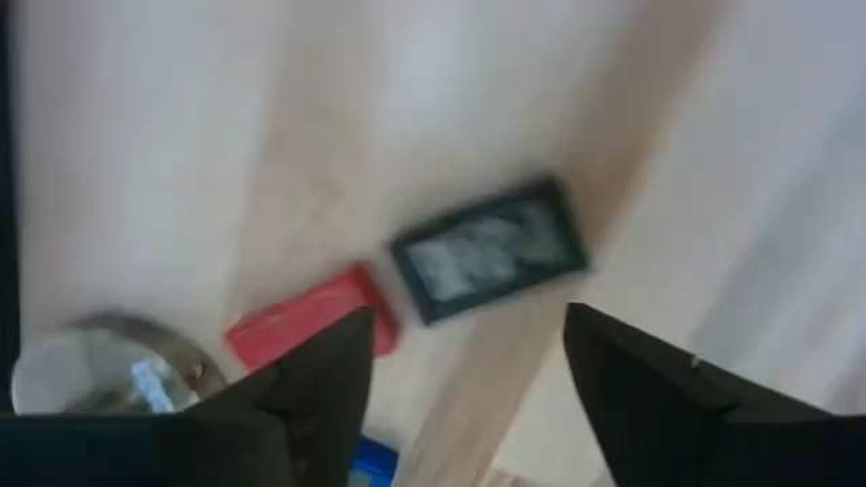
Q: Tell me how far into the scene the small black clock near column 504, row 244 sits, measured from the camera. [centimetres] Round it.
A: 15
Q: left or right of the jaws: the small black clock near column 504, row 244
A: right
